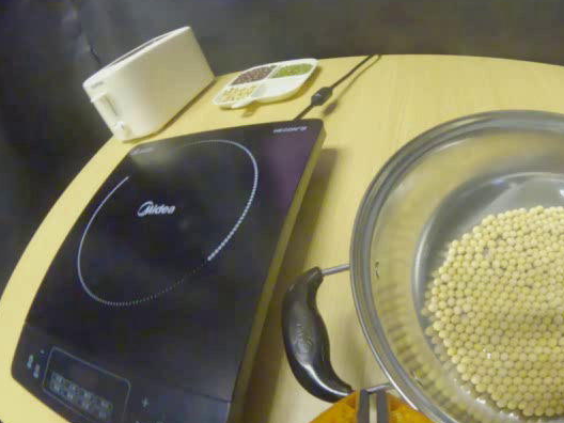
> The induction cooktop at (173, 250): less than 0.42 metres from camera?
yes
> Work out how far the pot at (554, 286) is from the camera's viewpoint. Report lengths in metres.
0.186 metres
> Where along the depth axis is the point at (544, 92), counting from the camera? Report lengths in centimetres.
37.4 centimetres
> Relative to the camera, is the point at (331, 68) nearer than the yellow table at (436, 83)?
no
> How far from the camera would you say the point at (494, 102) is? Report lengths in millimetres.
381 millimetres
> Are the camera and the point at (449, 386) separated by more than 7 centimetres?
yes
